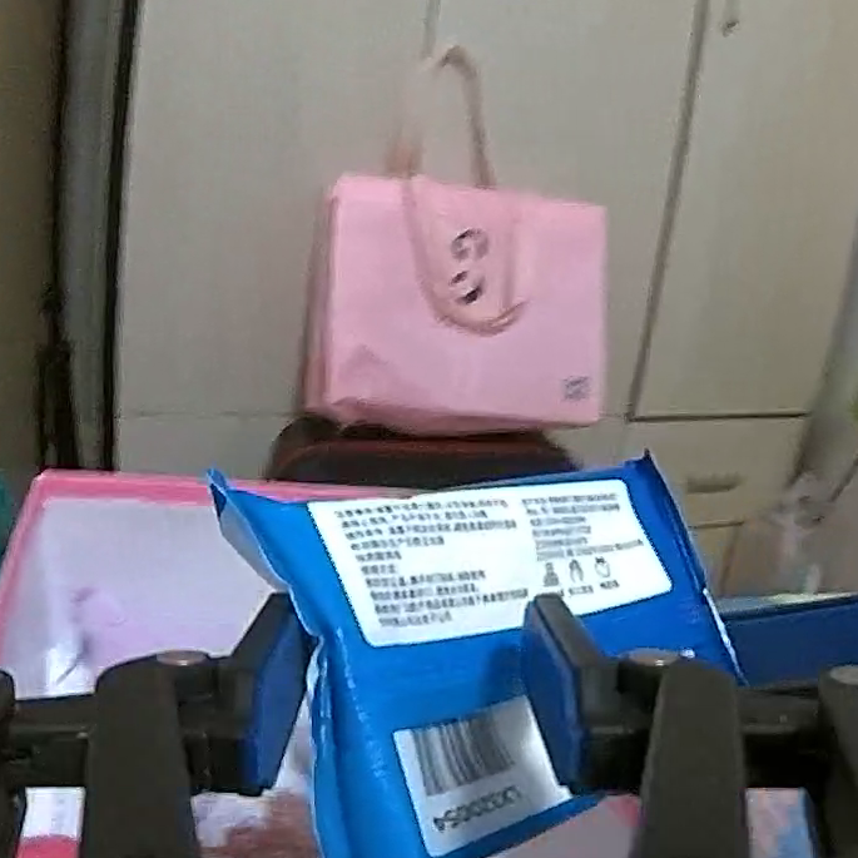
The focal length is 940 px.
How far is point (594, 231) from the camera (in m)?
1.068
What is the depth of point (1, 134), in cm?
109.2
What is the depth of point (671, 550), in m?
0.200
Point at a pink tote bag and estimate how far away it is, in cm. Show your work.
Pixel: (456, 311)
Edge pixels: (451, 434), (466, 52)
Size in the image = sqrt((466 - 451)^2 + (434 - 52)^2) = 382 px
True size: about 44.8 cm
Distance = focal length * true size / size in the image = 940 * 44.8 / 382 = 110.2 cm
